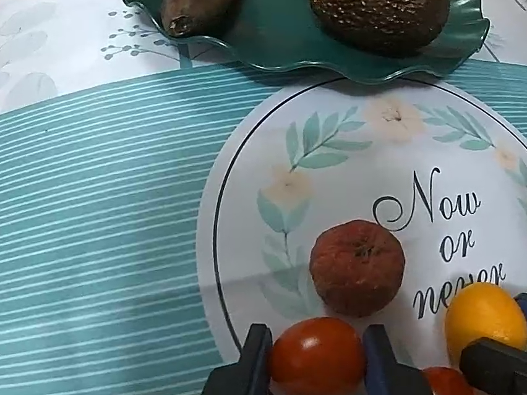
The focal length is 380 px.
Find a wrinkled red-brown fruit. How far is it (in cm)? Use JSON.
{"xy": [356, 267], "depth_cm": 11.8}
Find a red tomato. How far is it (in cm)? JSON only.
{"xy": [316, 368], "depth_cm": 10.7}
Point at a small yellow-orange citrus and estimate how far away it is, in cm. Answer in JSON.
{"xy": [480, 316], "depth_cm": 12.5}
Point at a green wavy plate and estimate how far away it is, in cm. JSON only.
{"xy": [461, 31], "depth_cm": 19.8}
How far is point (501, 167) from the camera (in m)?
0.185
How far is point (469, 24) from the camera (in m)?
0.201
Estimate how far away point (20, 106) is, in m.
0.144
